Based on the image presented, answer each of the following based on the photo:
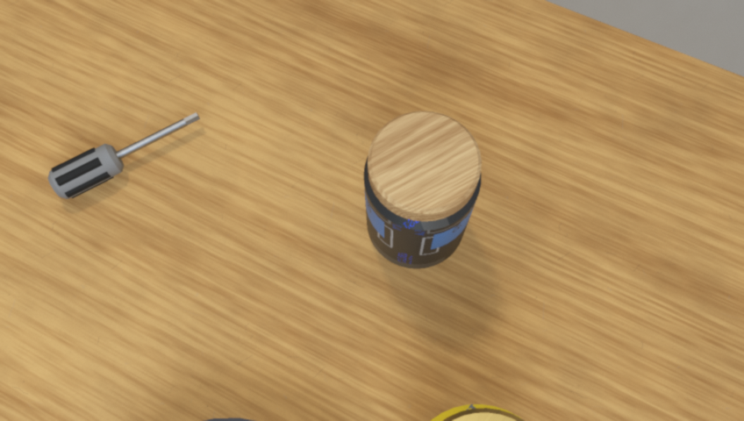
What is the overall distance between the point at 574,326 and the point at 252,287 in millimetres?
205

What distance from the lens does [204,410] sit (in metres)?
0.378

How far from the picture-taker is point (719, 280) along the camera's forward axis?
1.319 feet

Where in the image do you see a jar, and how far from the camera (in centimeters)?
(420,188), 31.9 centimeters

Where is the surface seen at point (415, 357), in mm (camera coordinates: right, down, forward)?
(27, 91, 387)

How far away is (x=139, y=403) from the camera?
1.247 ft

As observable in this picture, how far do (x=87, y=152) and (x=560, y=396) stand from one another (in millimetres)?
340

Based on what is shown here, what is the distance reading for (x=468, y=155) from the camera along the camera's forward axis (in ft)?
1.067

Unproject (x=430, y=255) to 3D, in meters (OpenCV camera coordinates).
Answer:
(0.035, 0.027, 0.377)

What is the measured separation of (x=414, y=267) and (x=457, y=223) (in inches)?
2.77

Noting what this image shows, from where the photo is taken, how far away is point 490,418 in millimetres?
266

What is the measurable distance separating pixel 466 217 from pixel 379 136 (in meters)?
0.065

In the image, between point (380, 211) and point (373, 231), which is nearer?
point (380, 211)

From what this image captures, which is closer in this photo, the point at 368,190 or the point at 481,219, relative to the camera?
the point at 368,190

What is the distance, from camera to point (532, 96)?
1.484 ft

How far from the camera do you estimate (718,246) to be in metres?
0.410

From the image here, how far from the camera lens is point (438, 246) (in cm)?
36.4

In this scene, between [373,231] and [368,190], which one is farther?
[373,231]
